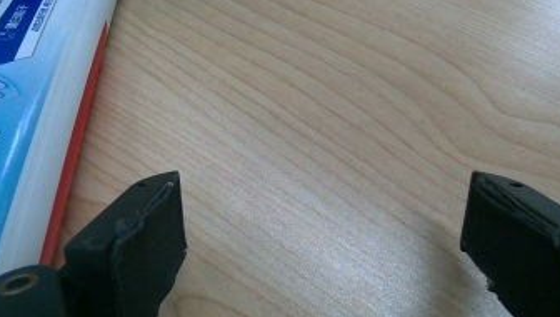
Tell me the distance from the viewpoint to the tube at column 14, row 95.
=> 4.2 inches
Compared to the spot at pixel column 272, row 302, how much farther from the lens is the spot at pixel column 359, row 127?
=> 1.1 inches
Check if the spot at pixel column 445, row 169 is closer to camera than the spot at pixel column 80, row 4.
=> Yes
Give an estimate of the distance between the spot at pixel column 272, row 302 and the tube at column 14, row 95.
=> 3.8 inches
